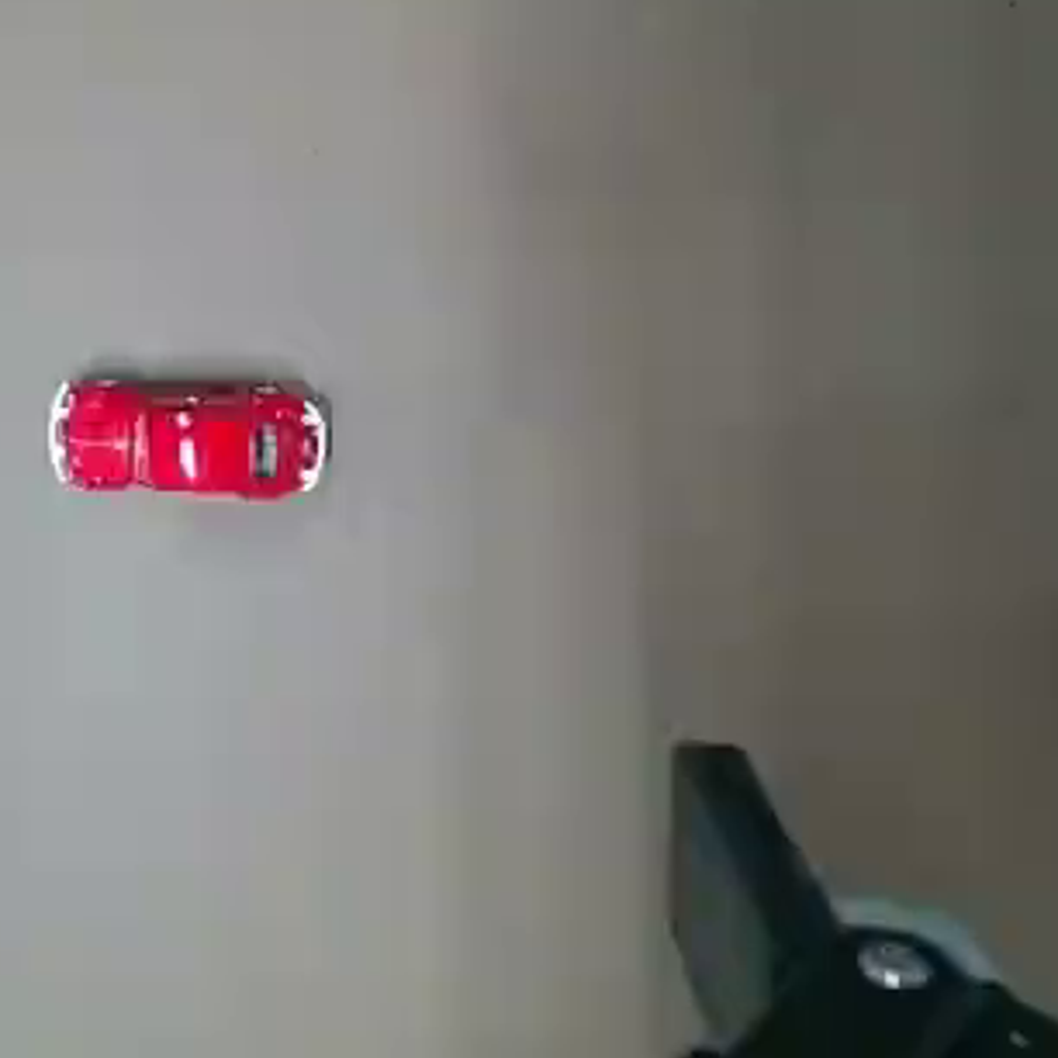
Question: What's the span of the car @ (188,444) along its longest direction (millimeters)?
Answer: Approximately 119 millimeters.

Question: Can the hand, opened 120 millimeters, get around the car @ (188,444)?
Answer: yes

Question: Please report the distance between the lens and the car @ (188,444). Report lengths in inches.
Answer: About 22 inches from the camera.

